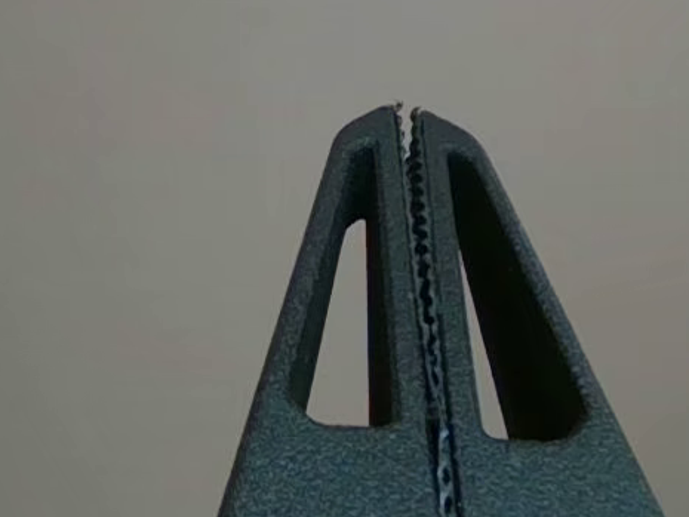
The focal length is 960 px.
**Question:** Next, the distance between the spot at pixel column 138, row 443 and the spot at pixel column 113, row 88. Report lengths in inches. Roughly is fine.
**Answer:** roughly 10 in

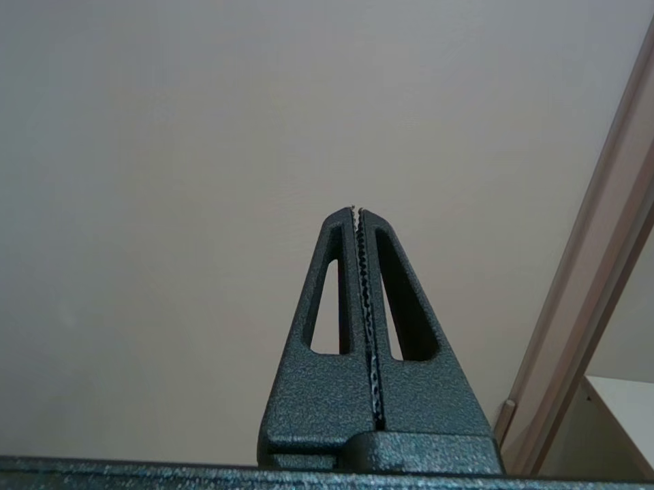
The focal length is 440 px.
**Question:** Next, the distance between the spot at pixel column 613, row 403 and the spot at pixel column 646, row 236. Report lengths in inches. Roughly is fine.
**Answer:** roughly 9 in

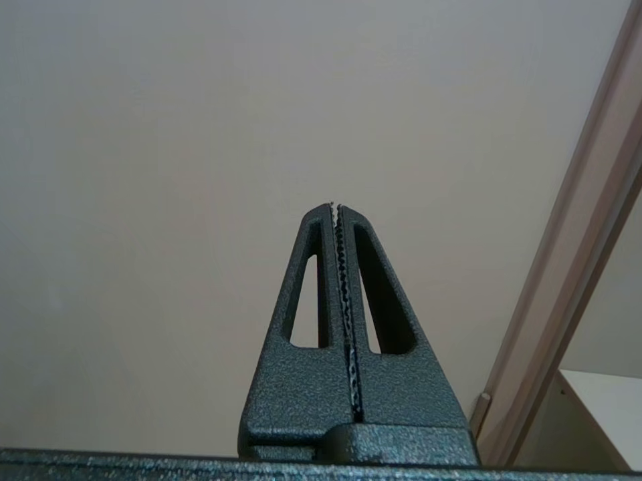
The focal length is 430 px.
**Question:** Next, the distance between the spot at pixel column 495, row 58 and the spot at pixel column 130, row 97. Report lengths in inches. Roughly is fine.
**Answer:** roughly 16 in

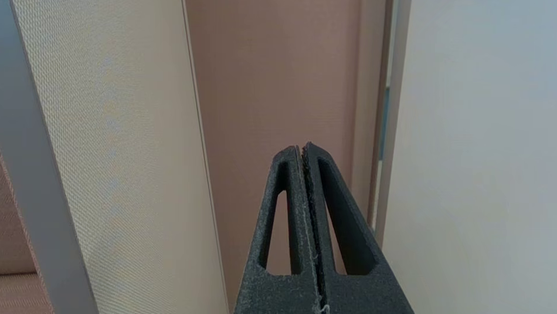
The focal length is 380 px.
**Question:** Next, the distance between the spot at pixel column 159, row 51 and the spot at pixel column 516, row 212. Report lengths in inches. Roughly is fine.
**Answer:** roughly 25 in

